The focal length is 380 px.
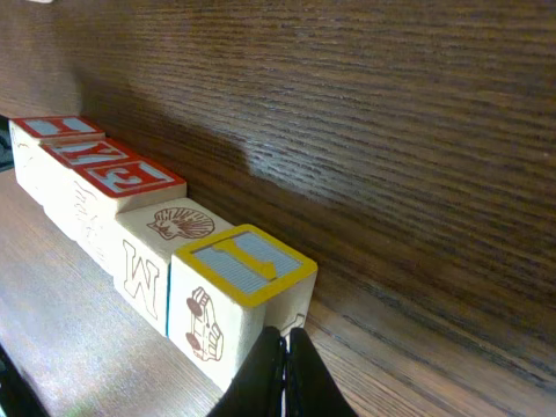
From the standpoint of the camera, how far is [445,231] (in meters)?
0.081

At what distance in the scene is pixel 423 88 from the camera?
0.253 ft

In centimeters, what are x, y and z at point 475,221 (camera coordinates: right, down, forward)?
(4.1, 0.3, 7.6)

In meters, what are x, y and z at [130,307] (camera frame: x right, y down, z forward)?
(-0.077, 0.052, 0.197)

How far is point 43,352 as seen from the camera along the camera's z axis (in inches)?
13.72

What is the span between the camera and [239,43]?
0.352 ft

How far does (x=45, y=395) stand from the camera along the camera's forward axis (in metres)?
0.385

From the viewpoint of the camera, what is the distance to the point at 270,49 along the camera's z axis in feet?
0.330

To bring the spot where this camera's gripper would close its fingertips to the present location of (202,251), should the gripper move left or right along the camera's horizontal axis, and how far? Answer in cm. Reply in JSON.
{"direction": "left", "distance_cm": 2.1}

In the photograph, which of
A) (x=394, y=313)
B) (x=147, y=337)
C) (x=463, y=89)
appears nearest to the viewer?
(x=463, y=89)

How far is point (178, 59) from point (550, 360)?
0.130 m

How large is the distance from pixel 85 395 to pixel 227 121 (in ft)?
0.917

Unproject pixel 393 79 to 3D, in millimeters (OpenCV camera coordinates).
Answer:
(25, -28, 81)

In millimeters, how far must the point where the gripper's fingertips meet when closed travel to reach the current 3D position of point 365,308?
24

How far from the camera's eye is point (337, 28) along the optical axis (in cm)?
8.7

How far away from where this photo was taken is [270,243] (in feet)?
0.361

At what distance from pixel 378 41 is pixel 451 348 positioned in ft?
0.233

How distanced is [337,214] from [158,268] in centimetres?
5.1

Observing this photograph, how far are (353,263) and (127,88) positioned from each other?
0.115 metres

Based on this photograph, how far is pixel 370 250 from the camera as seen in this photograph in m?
0.094

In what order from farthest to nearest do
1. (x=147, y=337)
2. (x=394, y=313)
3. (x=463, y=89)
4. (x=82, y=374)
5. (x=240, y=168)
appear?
(x=82, y=374) > (x=147, y=337) > (x=240, y=168) > (x=394, y=313) > (x=463, y=89)

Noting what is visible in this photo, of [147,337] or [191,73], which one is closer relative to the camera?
[191,73]

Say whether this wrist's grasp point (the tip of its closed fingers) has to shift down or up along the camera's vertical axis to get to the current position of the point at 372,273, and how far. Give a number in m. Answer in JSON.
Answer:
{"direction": "up", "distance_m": 0.018}

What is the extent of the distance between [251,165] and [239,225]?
0.019m

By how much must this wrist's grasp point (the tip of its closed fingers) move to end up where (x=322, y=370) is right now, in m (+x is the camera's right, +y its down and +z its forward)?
(0.008, -0.004, -0.025)

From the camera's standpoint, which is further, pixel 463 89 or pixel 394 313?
pixel 394 313

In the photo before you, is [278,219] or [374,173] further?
[278,219]
